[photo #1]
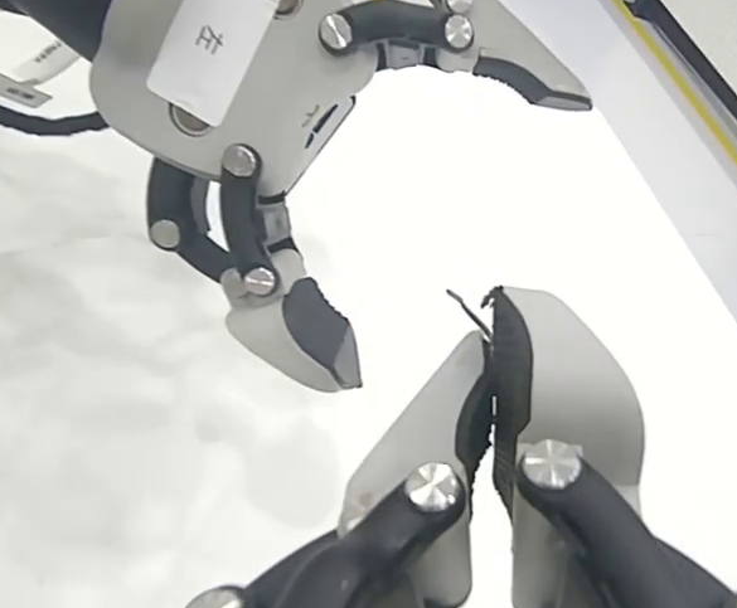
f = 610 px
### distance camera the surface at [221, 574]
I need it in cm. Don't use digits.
twenty-five centimetres

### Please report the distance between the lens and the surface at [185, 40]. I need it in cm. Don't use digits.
sixteen centimetres

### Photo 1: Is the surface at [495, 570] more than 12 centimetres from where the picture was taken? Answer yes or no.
yes

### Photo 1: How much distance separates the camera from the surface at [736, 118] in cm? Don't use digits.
two hundred twenty-one centimetres

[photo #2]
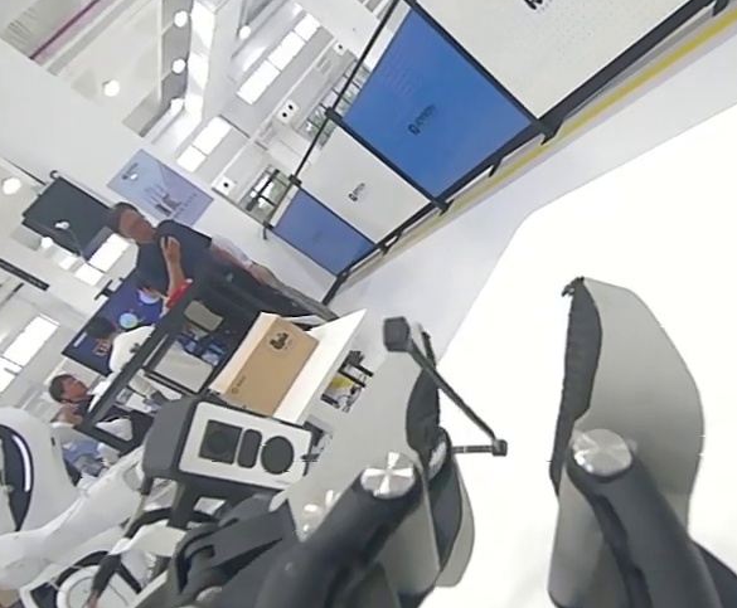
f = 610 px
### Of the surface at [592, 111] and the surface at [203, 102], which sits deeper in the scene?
the surface at [203, 102]

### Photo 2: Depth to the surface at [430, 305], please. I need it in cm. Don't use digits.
three hundred five centimetres

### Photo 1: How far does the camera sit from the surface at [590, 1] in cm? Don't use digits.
two hundred forty-four centimetres

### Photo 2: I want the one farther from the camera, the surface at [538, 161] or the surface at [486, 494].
the surface at [538, 161]

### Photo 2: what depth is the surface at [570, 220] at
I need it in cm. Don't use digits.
fifty-six centimetres

